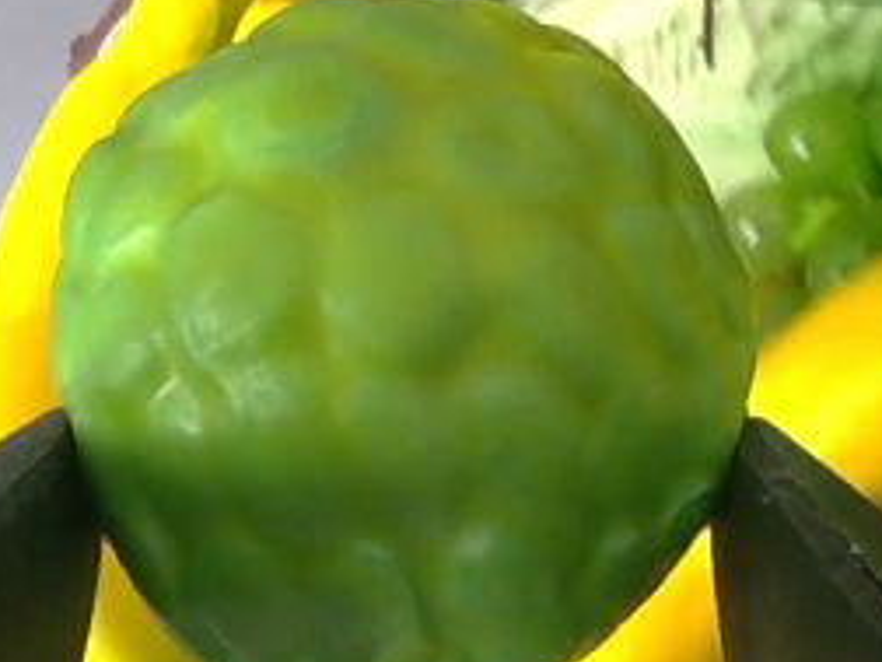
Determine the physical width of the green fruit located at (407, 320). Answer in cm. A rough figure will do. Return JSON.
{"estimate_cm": 6}
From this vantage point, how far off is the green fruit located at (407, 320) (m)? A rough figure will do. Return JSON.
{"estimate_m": 0.11}
